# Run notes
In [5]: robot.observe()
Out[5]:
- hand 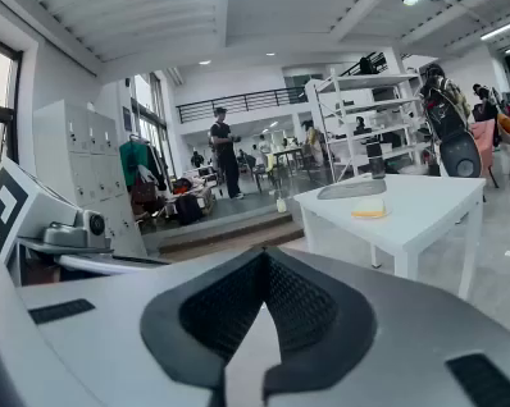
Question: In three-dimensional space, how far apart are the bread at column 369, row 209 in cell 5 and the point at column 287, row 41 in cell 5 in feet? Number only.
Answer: 10.1

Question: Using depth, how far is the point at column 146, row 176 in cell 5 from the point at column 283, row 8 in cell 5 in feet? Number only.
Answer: 10.6

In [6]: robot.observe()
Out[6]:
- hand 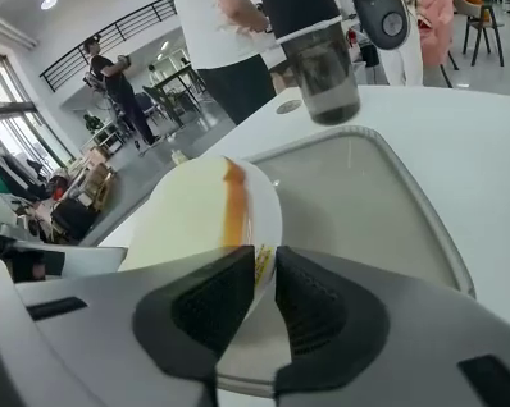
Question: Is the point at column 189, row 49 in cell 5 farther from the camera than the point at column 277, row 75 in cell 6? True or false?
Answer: true

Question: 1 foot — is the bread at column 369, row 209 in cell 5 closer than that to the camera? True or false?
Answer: false

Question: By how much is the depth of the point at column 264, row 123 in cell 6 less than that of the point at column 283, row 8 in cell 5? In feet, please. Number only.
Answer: 4.4

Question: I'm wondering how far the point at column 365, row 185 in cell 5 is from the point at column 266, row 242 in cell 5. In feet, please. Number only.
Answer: 4.9

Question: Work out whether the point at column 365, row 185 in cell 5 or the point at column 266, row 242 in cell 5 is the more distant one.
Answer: point at column 266, row 242 in cell 5

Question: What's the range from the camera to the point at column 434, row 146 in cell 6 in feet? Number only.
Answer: 0.5

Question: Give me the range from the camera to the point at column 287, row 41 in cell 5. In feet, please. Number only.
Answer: 7.6

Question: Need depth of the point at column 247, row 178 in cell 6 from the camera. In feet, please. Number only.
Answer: 0.4

